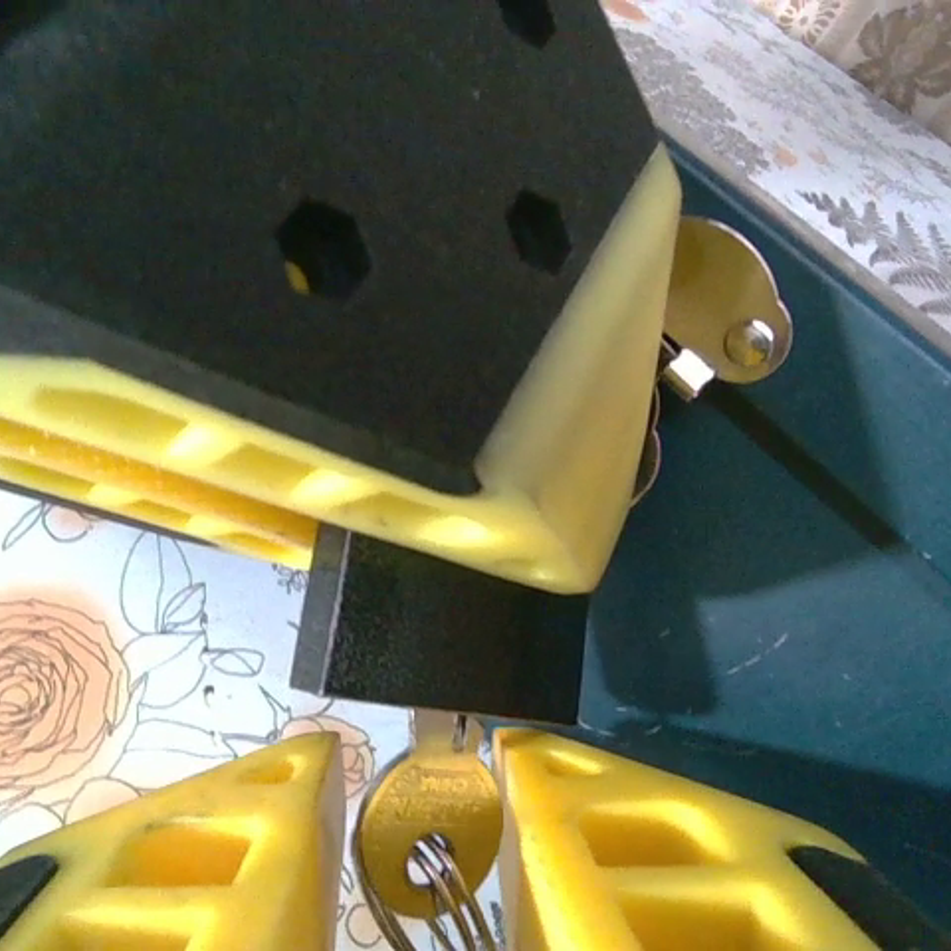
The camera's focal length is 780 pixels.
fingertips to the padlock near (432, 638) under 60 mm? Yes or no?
yes

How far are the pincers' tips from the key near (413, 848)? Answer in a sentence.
The distance separating the key near (413, 848) from the fingertips is 1.1 cm.

